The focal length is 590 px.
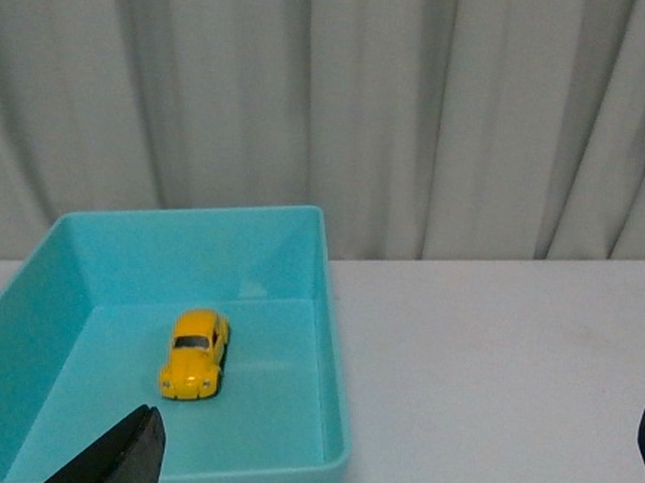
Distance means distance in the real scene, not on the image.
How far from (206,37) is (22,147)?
21.9 cm

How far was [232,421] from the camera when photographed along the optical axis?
0.447 m

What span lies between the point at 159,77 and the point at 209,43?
0.200ft

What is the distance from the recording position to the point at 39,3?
1.790 feet

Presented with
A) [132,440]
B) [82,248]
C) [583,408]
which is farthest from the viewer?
[82,248]

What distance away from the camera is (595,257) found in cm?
66.2

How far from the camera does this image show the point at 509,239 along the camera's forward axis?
64.2 centimetres

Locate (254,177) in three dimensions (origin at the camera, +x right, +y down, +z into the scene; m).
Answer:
(-0.070, -0.065, 0.616)

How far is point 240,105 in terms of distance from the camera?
585mm

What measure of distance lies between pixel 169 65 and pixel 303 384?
0.323 m

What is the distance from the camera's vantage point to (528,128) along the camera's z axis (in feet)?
1.930

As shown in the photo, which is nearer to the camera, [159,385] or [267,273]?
[159,385]

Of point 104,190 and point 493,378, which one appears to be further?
point 104,190

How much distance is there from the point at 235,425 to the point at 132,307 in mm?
213

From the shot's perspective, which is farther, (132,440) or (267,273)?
(267,273)

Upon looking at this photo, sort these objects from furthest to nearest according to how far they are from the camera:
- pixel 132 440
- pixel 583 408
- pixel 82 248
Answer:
pixel 82 248 → pixel 583 408 → pixel 132 440

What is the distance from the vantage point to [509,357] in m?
0.532

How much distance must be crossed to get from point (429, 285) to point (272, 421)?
285mm

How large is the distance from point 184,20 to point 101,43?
77 millimetres

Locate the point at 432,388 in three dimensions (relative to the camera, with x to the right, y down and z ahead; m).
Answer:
(0.092, 0.124, 0.487)

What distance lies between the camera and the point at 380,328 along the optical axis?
58.3cm

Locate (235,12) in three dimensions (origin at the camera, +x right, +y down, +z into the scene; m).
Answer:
(-0.078, -0.204, 0.547)

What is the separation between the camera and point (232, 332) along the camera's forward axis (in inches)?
21.77
